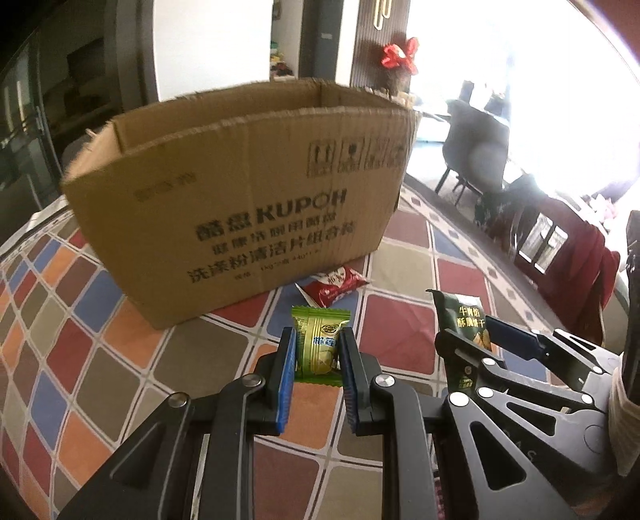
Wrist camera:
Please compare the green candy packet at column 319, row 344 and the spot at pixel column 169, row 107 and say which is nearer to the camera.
green candy packet at column 319, row 344
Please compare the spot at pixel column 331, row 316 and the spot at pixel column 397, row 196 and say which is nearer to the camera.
spot at pixel column 331, row 316
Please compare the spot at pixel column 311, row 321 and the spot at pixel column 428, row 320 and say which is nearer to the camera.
spot at pixel column 311, row 321
